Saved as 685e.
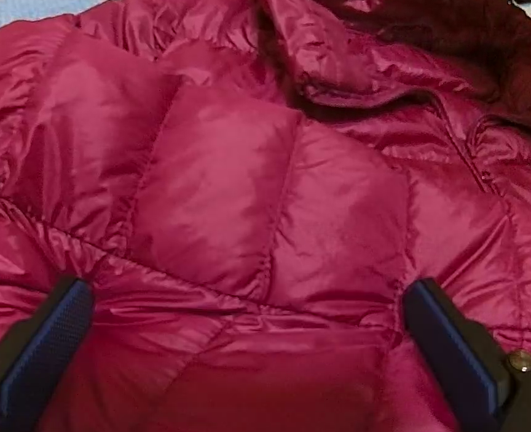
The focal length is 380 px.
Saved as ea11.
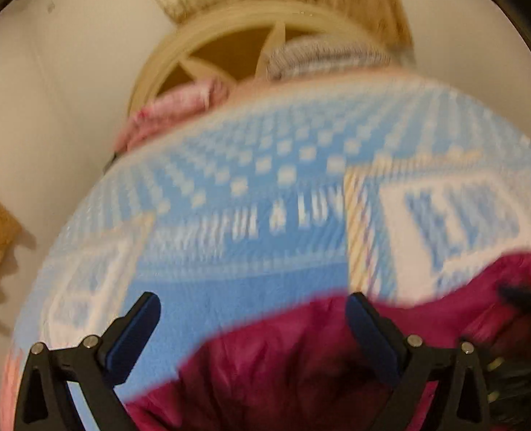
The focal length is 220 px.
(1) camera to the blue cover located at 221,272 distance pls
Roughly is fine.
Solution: 8 inches.
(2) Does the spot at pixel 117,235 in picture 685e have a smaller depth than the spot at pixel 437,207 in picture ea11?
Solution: Yes.
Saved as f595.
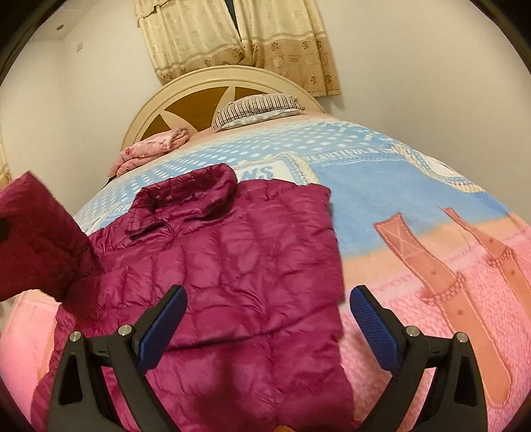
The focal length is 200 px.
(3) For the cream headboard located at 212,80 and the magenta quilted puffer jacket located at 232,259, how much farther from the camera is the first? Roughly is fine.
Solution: 39 inches.
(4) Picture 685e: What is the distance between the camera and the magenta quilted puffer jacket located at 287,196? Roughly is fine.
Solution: 4 inches.
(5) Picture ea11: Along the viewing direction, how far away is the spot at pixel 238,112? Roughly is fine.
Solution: 23 inches.
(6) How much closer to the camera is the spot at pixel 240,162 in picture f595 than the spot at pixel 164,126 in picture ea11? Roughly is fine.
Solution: 8 inches.
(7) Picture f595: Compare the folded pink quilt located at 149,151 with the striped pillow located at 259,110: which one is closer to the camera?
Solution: The folded pink quilt.
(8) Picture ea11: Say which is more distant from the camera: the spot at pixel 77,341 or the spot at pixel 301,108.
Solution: The spot at pixel 301,108.
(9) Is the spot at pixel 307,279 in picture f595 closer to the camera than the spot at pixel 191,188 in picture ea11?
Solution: Yes.
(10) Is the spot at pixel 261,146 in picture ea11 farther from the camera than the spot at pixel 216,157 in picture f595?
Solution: No.
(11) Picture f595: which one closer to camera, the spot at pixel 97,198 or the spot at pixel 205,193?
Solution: The spot at pixel 205,193.
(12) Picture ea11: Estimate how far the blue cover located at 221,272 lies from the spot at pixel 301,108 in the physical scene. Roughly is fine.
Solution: 17 inches.
